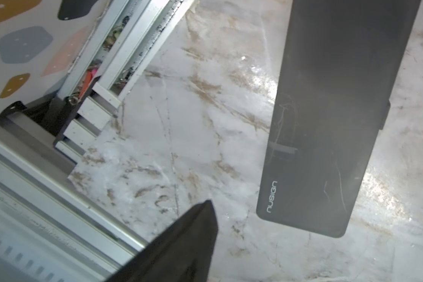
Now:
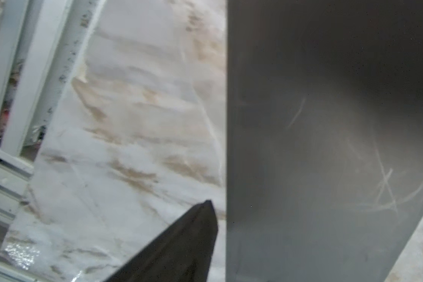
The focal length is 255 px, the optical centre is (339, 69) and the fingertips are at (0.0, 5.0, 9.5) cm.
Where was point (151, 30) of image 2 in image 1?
out of view
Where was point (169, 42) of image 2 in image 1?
out of view
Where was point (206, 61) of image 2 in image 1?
out of view
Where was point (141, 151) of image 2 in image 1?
[215, 66]
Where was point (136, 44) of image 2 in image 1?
out of view
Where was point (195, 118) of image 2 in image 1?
[257, 38]
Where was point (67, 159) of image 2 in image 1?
[161, 74]
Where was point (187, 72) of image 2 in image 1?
[259, 4]
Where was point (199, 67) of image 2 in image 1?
[267, 1]
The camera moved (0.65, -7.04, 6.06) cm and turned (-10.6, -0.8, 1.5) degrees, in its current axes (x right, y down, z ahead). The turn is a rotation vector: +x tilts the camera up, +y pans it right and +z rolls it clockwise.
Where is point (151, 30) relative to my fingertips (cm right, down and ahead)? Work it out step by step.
Match in image 1: out of view, so can't triangulate
Depth by eye ≈ 9.3 cm
Right of the camera = (x - centre x) * depth / focal length = (151 - 339) * 9.3 / 255 = -6.9 cm
Down from the camera = (y - centre y) * depth / focal length = (30 - 69) * 9.3 / 255 = -1.4 cm
From the fingertips = (right, down, depth) - fingertips = (-6.9, -1.4, 9.3) - (0.0, 5.0, 9.5) = (-6.9, -6.4, -0.2) cm
Would closing now pinch that exact spot? no
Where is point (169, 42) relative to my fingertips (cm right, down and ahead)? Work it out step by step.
Match in image 1: out of view, so can't triangulate
Depth by eye ≈ 9.4 cm
Right of the camera = (x - centre x) * depth / focal length = (169 - 339) * 9.4 / 255 = -6.3 cm
Down from the camera = (y - centre y) * depth / focal length = (42 - 69) * 9.4 / 255 = -1.0 cm
From the fingertips = (right, down, depth) - fingertips = (-6.3, -1.0, 9.4) - (0.0, 5.0, 9.5) = (-6.3, -6.0, -0.1) cm
Would closing now pinch that exact spot? no
